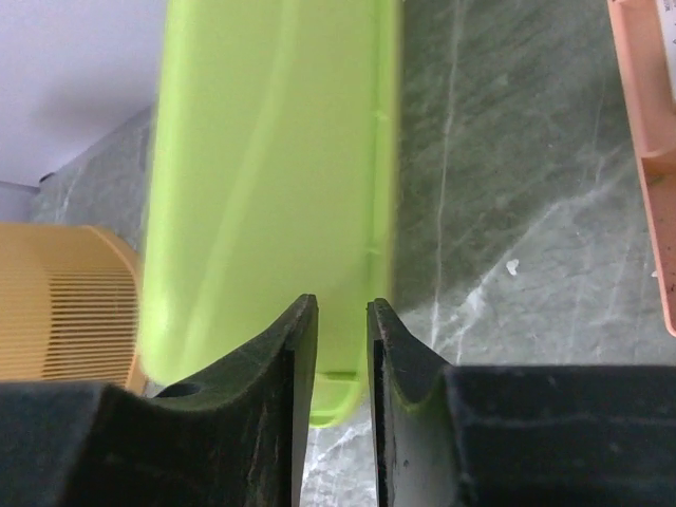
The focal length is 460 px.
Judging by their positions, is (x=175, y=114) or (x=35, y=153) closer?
(x=175, y=114)

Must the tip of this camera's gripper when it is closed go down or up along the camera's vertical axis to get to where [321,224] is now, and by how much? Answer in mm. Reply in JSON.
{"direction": "up", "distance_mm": 29}

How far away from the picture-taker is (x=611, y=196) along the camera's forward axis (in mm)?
247

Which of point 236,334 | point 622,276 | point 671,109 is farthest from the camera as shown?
point 622,276

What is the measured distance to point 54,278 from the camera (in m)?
0.459

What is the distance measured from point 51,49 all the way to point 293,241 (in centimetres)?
45.3

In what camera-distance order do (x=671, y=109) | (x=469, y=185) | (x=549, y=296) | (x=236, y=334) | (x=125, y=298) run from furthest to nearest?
(x=125, y=298) → (x=469, y=185) → (x=549, y=296) → (x=671, y=109) → (x=236, y=334)

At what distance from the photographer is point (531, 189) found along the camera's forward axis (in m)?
0.271

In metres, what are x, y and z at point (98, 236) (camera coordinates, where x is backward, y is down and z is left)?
(-0.568, -0.021, 0.290)

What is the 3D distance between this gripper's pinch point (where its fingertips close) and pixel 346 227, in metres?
0.039

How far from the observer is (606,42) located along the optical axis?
0.254 m

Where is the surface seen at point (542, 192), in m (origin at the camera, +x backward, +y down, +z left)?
(-0.267, -0.036, -0.122)

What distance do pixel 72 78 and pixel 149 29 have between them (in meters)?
0.133

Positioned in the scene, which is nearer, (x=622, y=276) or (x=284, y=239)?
(x=284, y=239)

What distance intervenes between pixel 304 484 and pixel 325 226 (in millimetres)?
275

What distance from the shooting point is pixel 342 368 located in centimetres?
16.5

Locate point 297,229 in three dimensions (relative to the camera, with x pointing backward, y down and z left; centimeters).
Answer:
(-17.5, -0.9, 1.5)

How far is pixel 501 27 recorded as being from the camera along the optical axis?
11.25 inches

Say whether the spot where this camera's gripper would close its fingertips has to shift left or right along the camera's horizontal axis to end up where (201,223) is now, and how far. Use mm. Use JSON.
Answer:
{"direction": "left", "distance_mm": 53}

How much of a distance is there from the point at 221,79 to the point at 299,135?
0.037 meters

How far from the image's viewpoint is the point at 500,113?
11.11 inches

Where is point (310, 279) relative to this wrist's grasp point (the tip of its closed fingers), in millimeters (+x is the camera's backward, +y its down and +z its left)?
(-24, -8, 12)

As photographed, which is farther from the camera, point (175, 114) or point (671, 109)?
point (671, 109)

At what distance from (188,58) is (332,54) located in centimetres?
5.6

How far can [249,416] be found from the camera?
6.3cm

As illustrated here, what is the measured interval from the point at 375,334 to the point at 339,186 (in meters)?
0.079

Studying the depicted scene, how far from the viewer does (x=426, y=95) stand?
1.035 feet
